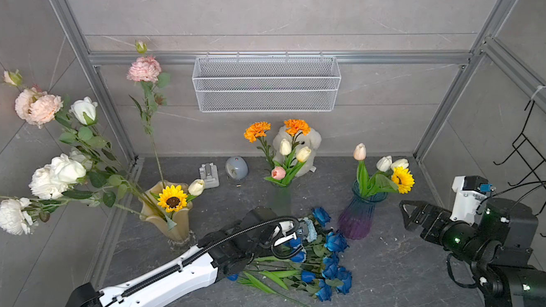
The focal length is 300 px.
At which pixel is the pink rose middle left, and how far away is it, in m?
(144, 69), 0.748 m
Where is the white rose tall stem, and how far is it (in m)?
(84, 109), 0.702 m
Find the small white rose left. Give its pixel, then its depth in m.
(10, 215), 0.526 m
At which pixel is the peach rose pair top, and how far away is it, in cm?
(36, 106), 62.5 cm
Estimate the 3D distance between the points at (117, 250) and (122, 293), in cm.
59.2
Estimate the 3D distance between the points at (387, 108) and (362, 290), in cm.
64.6
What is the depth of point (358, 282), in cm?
90.1
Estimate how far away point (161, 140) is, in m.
1.199
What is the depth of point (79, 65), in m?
0.924
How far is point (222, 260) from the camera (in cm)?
53.1
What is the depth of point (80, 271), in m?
0.904
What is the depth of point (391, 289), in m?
0.889
